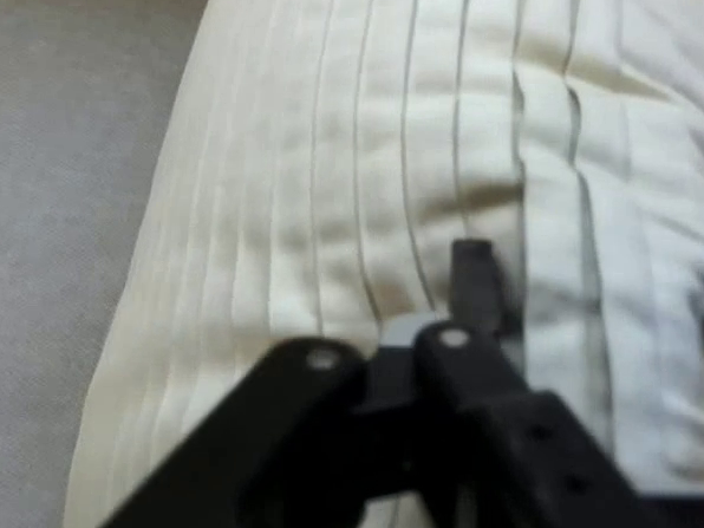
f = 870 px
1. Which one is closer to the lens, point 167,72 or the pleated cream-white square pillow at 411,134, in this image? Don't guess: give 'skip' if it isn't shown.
pleated cream-white square pillow at 411,134
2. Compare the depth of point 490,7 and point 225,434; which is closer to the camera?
point 225,434
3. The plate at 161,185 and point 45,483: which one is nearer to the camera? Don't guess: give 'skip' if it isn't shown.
skip
